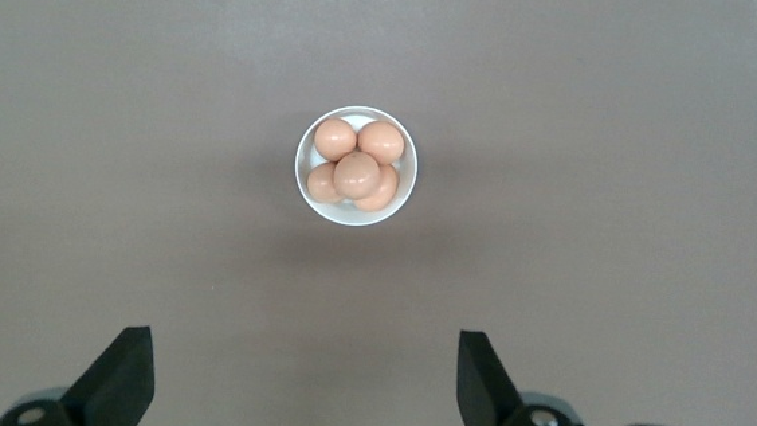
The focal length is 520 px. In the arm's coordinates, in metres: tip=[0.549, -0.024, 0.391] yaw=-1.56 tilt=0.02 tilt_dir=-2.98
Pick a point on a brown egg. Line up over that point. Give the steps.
Brown egg: pixel (357, 171)
Going straight down, the gripper lands at: (329, 165)
Gap right in the image ≈ 0.028 m
Gap up in the image ≈ -0.002 m
Image right, in the arm's axes = (cos(yaw), sin(yaw)) = (cos(-1.56), sin(-1.56)) = (0.011, -1.000)
Image up, in the arm's axes = (-sin(yaw), cos(yaw)) = (1.000, 0.011)
Move = gap right * image right + gap up * image up = 0.028 * (0.011, -1.000) + (-0.002) * (1.000, 0.011) = (-0.002, -0.028) m
Goal = tip + move = (0.549, -0.024) + (-0.002, -0.028) = (0.547, -0.052) m
Length of the move = sqrt((-0.002)^2 + (-0.028)^2) = 0.028 m
Lined up already (within 0.02 m)? 0.028 >= 0.02, so no
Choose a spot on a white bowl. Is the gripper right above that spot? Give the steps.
White bowl: pixel (345, 214)
Going straight down, the gripper lands at: (329, 165)
Gap right in the image ≈ 0.016 m
Gap up in the image ≈ -0.051 m
Image right, in the arm's axes = (cos(yaw), sin(yaw)) = (cos(-1.56), sin(-1.56)) = (0.011, -1.000)
Image up, in the arm's axes = (-sin(yaw), cos(yaw)) = (1.000, 0.011)
Move = gap right * image right + gap up * image up = 0.016 * (0.011, -1.000) + (-0.051) * (1.000, 0.011) = (-0.051, -0.017) m
Goal = tip + move = (0.549, -0.024) + (-0.051, -0.017) = (0.498, -0.041) m
Length of the move = sqrt((-0.051)^2 + (-0.017)^2) = 0.054 m
Lined up (within 0.02 m)? 0.054 >= 0.02, so no
